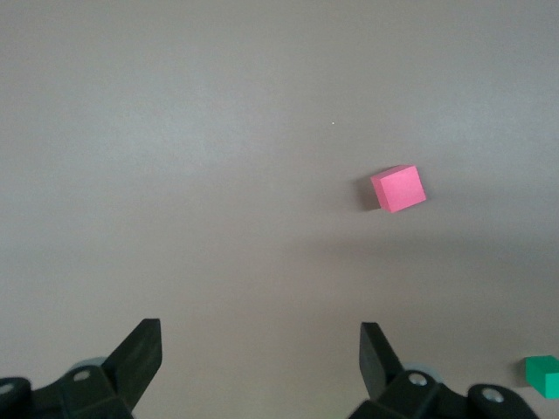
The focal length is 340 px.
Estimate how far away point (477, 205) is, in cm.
59.8
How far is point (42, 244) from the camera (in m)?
0.619
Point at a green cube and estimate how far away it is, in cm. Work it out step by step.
Location: (542, 368)
Opposite edges: (542, 356), (542, 394)
Span in pixels = 394 - 356 = 38 px
Real span: about 6.7 cm
Distance = focal length * real span / span in pixels = 340 * 6.7 / 38 = 59.9 cm
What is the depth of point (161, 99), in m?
0.577
